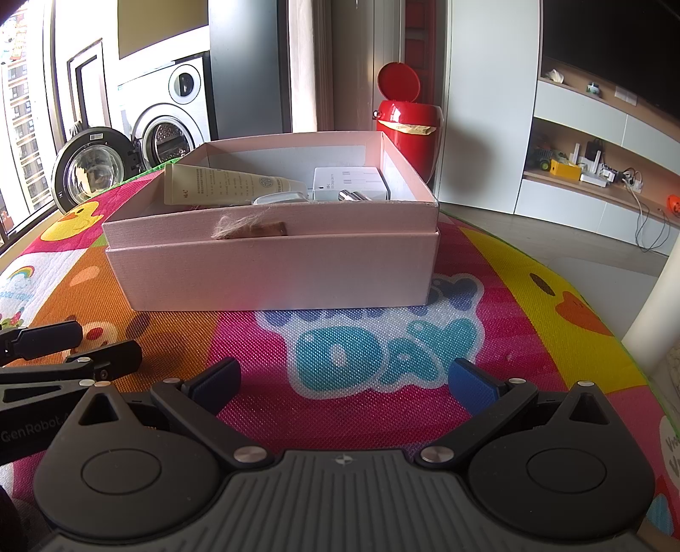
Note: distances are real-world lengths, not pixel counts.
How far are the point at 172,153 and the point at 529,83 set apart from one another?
6.010 ft

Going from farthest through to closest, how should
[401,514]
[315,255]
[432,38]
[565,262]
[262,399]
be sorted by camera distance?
1. [432,38]
2. [565,262]
3. [315,255]
4. [262,399]
5. [401,514]

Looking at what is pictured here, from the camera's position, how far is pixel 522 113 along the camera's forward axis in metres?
1.19

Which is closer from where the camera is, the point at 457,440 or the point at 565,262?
the point at 457,440

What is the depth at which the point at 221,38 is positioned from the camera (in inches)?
35.17

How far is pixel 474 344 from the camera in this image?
166mm

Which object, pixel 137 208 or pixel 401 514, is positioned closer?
pixel 401 514

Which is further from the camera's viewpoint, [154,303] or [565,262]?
[565,262]

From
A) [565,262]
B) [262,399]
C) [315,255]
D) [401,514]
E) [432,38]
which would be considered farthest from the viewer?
[432,38]

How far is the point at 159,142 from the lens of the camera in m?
1.32

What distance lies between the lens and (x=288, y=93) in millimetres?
1029

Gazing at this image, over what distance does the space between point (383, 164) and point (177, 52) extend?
1.36m

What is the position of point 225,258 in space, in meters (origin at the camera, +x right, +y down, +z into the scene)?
(-0.065, -0.014, 0.163)

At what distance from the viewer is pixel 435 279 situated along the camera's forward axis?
21.2 cm

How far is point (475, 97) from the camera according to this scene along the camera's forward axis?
1221mm

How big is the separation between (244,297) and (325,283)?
0.05 meters

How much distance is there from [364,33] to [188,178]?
1255 millimetres

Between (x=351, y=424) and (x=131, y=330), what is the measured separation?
15.3 cm

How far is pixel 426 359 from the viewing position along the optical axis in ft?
0.52

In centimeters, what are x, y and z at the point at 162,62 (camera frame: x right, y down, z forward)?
(-83.7, -102.1, 99.4)

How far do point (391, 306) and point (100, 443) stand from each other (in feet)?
0.54

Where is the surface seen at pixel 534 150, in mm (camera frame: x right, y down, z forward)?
(1055, -756, 1426)

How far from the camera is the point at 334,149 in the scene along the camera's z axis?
314 millimetres
